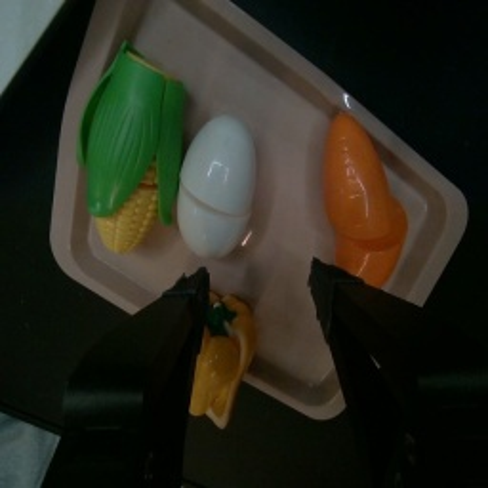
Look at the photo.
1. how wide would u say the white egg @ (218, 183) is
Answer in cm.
3.8 cm.
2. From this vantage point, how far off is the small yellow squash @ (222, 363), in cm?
16.1 cm.
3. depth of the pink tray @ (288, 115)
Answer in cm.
16.6 cm.
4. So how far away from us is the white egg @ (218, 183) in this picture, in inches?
5.7 in.
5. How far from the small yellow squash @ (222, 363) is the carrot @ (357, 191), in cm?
9.8 cm.
